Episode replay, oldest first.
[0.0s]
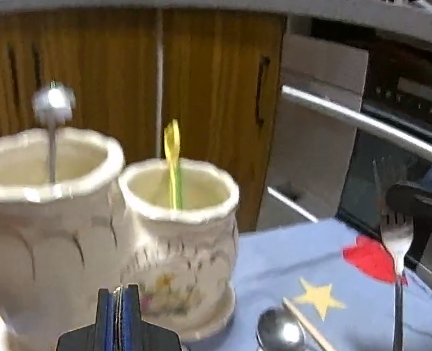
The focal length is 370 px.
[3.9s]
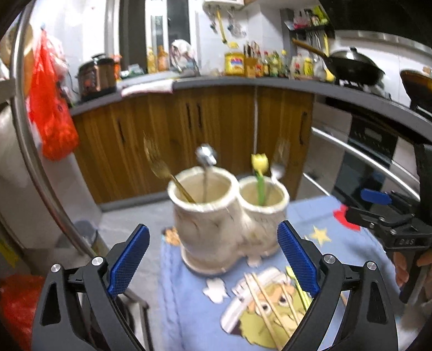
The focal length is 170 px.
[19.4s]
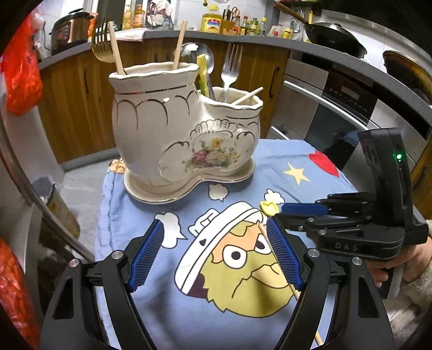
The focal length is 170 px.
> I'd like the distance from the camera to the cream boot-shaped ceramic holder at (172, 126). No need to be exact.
Roughly 5 inches
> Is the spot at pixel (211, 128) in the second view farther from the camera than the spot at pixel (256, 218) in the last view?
Yep
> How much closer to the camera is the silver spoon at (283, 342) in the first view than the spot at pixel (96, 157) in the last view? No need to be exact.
25 inches
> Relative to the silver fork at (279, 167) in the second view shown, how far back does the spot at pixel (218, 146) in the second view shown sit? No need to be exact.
Roughly 33 inches
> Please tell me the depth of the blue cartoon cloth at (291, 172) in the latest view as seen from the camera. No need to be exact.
Roughly 11 inches
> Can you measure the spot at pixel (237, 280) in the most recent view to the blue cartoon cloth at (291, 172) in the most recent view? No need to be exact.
Roughly 8 inches
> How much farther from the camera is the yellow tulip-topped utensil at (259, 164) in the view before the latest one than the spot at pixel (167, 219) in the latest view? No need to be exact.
3 inches
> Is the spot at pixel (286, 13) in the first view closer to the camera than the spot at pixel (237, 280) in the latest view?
Nope
